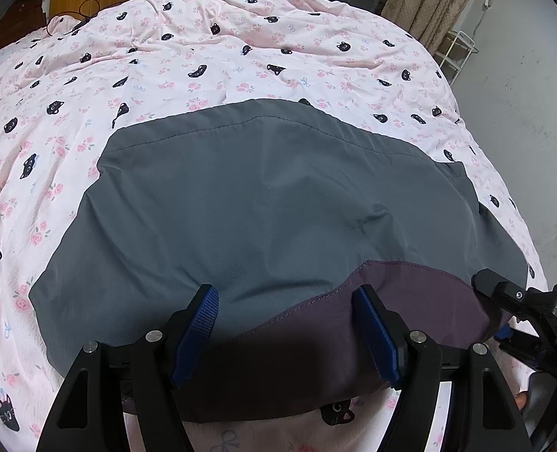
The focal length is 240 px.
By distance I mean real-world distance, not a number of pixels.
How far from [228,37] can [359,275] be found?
1.742ft

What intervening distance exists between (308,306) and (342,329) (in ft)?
0.07

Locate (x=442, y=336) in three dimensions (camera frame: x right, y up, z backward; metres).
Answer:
(0.094, -0.064, -0.100)

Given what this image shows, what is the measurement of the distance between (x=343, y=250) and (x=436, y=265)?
2.62 inches

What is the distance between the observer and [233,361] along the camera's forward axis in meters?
0.09

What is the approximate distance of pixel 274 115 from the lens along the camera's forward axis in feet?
0.42

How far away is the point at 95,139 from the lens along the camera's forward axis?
0.17 metres

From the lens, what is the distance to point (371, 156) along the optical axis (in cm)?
15.4

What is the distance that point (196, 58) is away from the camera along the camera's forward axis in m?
0.31

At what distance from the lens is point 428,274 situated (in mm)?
118

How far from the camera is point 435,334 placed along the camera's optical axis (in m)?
0.10

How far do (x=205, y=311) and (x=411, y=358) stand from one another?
81mm

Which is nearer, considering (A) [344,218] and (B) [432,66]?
(A) [344,218]

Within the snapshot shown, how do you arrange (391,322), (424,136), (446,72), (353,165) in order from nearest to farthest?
(391,322)
(353,165)
(424,136)
(446,72)

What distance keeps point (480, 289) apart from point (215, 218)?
0.17 m

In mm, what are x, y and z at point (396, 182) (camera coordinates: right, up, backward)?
(85, 32, -153)

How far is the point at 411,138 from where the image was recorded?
29.8 centimetres

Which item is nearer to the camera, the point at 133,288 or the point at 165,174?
the point at 133,288

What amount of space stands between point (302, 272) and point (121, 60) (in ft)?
1.71

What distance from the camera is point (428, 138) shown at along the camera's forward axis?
31.5 centimetres

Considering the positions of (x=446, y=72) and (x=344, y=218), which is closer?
(x=344, y=218)

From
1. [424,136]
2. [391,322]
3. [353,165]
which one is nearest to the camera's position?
[391,322]

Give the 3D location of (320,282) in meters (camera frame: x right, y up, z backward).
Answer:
(0.020, -0.028, -0.113)
